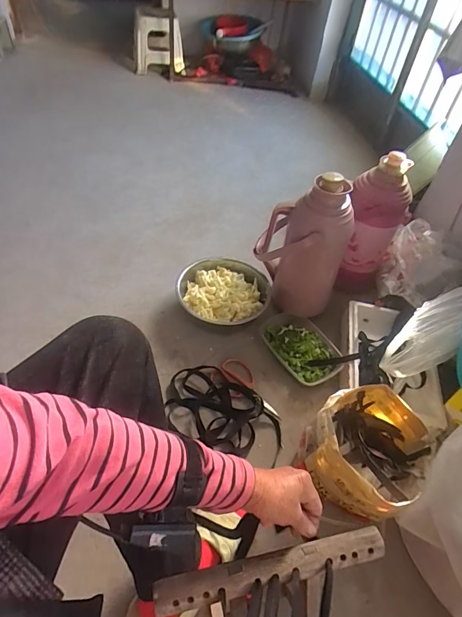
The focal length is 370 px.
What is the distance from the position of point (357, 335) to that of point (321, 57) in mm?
1585

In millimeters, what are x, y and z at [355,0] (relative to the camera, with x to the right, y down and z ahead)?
(537, -1325, 1615)

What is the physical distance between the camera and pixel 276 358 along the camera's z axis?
2.958ft

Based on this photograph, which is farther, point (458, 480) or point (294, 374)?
point (294, 374)

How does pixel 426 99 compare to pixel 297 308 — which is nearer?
pixel 297 308

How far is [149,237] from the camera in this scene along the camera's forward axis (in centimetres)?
119.8

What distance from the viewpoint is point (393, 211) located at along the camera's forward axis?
92.1 cm

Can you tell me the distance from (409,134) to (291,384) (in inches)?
45.67

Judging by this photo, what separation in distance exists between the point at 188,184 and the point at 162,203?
145mm

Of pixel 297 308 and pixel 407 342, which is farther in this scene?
pixel 297 308

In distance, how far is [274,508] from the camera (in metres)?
0.422

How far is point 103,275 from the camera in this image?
1.061 m

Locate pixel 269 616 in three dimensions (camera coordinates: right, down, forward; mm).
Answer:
(42, 331, 403)

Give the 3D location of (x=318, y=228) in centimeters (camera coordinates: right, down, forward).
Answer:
(18.4, -16.9, 79.0)

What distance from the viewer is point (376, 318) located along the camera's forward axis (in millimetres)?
980

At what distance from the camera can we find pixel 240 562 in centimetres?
43.7

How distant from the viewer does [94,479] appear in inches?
11.92

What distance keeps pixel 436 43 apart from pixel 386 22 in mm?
377

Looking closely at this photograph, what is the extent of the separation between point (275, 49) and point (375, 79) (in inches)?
26.51

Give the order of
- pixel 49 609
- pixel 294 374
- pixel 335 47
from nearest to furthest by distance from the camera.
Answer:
1. pixel 49 609
2. pixel 294 374
3. pixel 335 47

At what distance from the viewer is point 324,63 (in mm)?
1850

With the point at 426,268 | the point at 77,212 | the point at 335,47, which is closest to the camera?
the point at 426,268

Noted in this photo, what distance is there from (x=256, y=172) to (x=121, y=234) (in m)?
0.623
